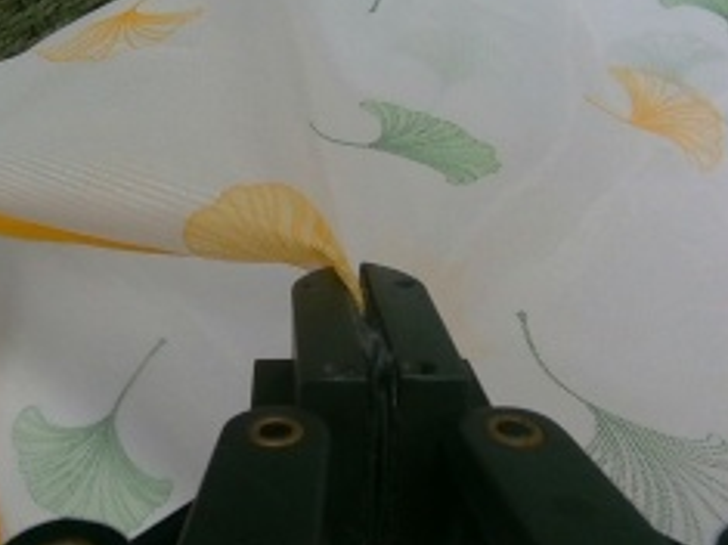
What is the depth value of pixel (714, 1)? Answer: roughly 0.301 m
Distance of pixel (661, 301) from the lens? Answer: roughly 0.223 m
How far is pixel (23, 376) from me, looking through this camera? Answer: roughly 0.208 m
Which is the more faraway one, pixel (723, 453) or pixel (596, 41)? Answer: pixel (596, 41)
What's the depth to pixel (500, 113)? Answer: roughly 0.266 m
